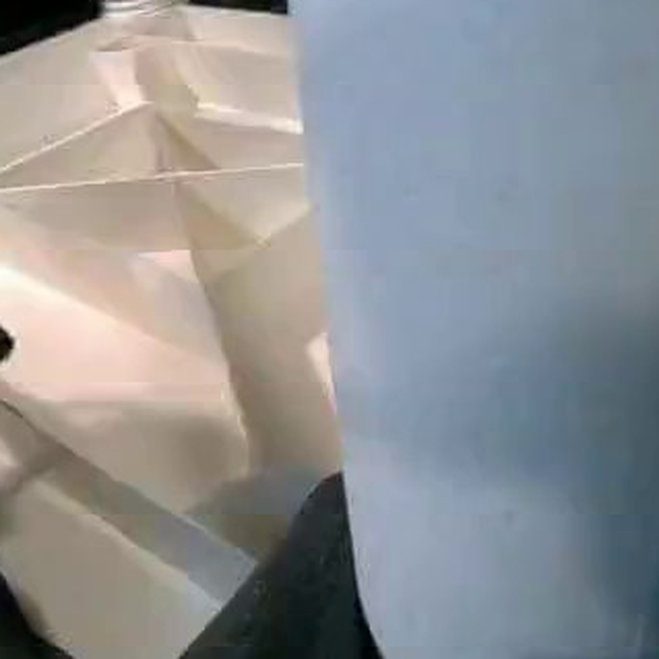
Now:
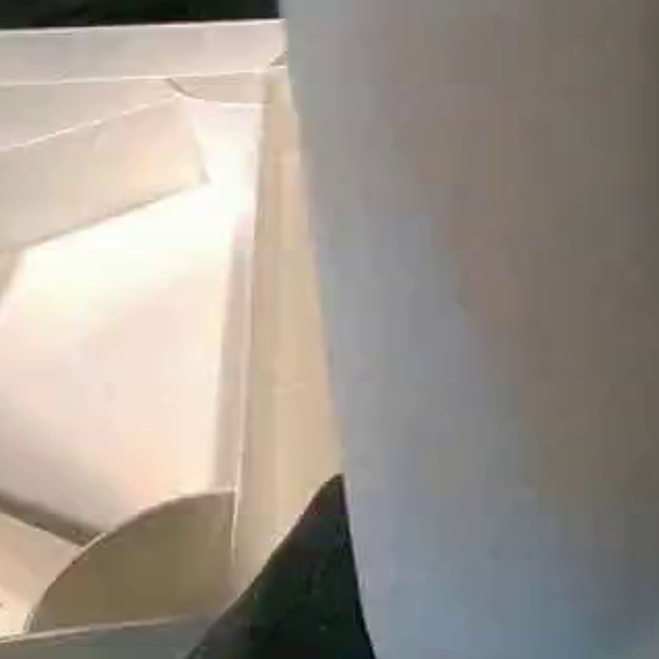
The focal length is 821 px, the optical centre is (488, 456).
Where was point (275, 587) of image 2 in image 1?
on the gripper
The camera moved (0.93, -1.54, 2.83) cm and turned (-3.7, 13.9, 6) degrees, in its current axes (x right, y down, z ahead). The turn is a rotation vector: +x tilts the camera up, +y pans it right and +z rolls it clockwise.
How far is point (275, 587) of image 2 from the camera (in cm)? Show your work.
In image 1: it moves with the camera, so can't triangulate
Depth by eye ~ 7.5 cm
